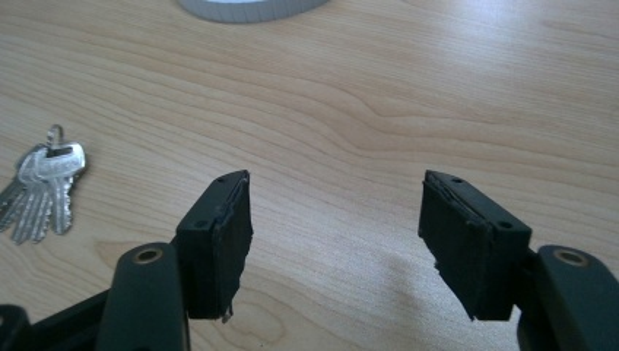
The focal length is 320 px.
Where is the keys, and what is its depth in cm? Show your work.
Location: (44, 190)
Edges: (28, 238), (56, 124)
Size in pixels = √((56 - 28)² + (238 - 124)²) = 117 px
Physical size ≈ 6.4 cm
Distance from the camera = focal length × physical size / size in pixels = 320 × 6.4 / 117 = 17.5 cm
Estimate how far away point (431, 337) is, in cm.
12.0
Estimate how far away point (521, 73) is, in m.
0.181
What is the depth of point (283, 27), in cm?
22.6
